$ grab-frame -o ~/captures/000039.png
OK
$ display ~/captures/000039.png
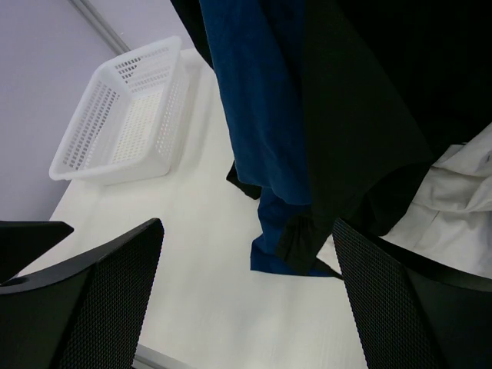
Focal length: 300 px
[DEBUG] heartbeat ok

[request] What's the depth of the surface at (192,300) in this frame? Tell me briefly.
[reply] The camera depth at the surface at (192,300) is 462 mm.
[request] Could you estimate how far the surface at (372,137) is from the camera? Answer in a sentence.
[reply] Looking through the camera, the surface at (372,137) is about 197 mm away.
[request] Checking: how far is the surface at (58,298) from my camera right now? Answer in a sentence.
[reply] The camera is separated from the surface at (58,298) by 71 mm.
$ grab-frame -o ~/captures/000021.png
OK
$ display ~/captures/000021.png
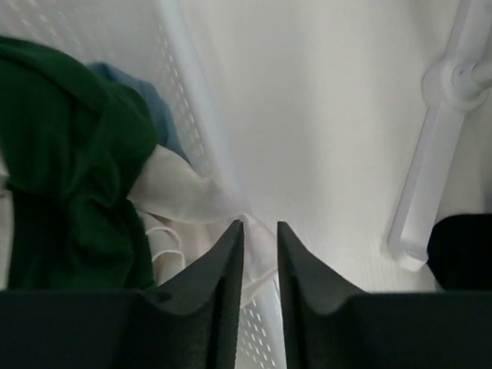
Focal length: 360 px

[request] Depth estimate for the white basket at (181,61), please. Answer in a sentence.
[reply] In camera coordinates, the white basket at (181,61) has a depth of 225 mm.
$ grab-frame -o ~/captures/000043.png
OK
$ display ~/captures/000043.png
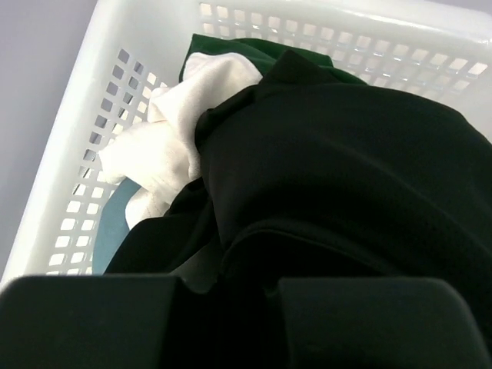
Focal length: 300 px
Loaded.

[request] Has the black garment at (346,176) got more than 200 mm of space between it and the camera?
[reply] no
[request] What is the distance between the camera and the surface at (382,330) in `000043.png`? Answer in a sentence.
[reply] The surface at (382,330) in `000043.png` appears at a camera distance of 30 mm.
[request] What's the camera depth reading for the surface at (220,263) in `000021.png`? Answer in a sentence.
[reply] The image puts the surface at (220,263) in `000021.png` at a depth of 97 mm.
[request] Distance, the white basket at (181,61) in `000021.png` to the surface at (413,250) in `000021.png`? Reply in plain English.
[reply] Straight-line distance, the white basket at (181,61) in `000021.png` to the surface at (413,250) in `000021.png`: 256 mm.
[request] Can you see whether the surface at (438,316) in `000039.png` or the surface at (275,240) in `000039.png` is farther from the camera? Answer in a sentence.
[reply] Of the surface at (438,316) in `000039.png` and the surface at (275,240) in `000039.png`, the more remote from the camera is the surface at (275,240) in `000039.png`.
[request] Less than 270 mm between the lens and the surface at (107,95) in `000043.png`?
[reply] yes
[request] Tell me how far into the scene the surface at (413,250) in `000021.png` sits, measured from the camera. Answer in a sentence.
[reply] From the look of it, the surface at (413,250) in `000021.png` is 323 mm from the camera.
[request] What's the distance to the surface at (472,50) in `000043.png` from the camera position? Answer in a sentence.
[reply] The camera is separated from the surface at (472,50) in `000043.png` by 157 mm.
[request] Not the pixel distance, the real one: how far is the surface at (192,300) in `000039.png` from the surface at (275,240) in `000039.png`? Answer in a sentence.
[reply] Measured point to point, the surface at (192,300) in `000039.png` and the surface at (275,240) in `000039.png` are 163 mm apart.
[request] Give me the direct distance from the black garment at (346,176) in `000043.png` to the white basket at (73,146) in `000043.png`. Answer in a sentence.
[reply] Taking depth into account, the black garment at (346,176) in `000043.png` and the white basket at (73,146) in `000043.png` are 152 mm apart.
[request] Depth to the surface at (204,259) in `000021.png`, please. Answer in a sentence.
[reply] The distance from the camera to the surface at (204,259) in `000021.png` is 102 mm.
